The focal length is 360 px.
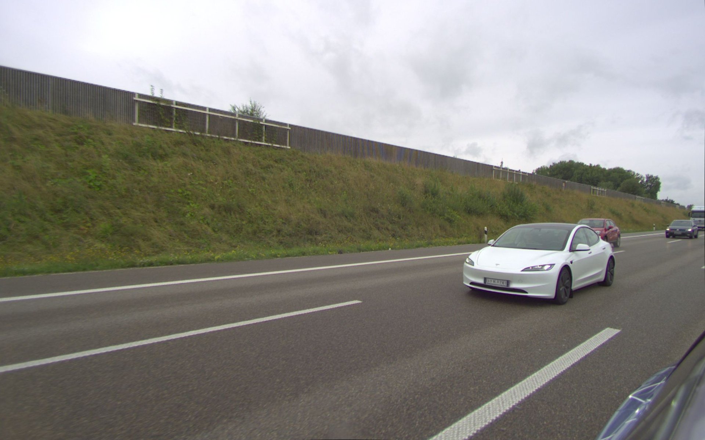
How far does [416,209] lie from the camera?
2769cm

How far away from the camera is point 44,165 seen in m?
15.2

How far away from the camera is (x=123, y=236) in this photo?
13699 mm

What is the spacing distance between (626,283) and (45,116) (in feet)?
78.8

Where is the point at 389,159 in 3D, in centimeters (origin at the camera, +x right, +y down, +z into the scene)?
(378, -497, 3352)

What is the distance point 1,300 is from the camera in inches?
243

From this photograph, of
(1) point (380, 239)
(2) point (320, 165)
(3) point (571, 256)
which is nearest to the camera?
(3) point (571, 256)

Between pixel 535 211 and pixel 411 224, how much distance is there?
20.3 meters

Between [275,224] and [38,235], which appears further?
[275,224]

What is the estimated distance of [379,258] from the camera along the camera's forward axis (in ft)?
42.7

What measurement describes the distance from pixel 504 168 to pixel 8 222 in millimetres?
50974

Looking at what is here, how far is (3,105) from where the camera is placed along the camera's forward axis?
58.5 feet

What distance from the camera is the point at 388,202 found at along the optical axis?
26.7 metres

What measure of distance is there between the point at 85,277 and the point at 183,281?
8.29 feet

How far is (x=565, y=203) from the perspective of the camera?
52.4 meters

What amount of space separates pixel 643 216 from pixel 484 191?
5651 centimetres

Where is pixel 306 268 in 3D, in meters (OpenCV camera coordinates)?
(-1.18, 1.46, 10.35)

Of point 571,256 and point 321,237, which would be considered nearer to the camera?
point 571,256

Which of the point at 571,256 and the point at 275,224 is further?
the point at 275,224

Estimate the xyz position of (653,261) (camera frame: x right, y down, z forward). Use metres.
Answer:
(10.78, 1.56, 12.86)

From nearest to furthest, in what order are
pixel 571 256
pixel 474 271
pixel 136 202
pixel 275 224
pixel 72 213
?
pixel 571 256
pixel 474 271
pixel 72 213
pixel 136 202
pixel 275 224

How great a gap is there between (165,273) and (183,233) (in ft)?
21.7

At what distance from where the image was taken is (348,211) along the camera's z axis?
2262 cm
